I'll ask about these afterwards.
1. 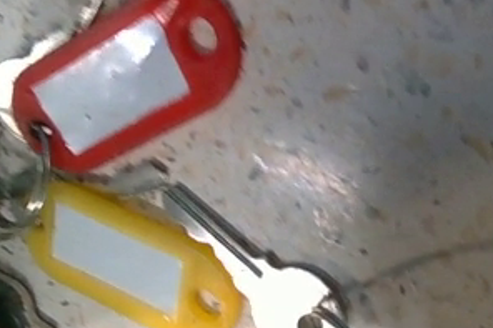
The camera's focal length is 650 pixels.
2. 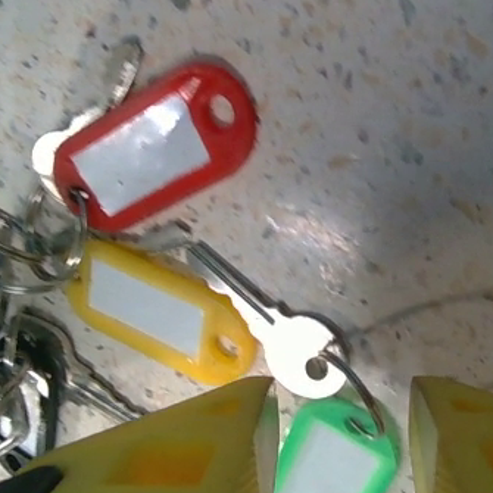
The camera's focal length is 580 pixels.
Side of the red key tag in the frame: left.
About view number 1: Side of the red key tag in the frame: left.
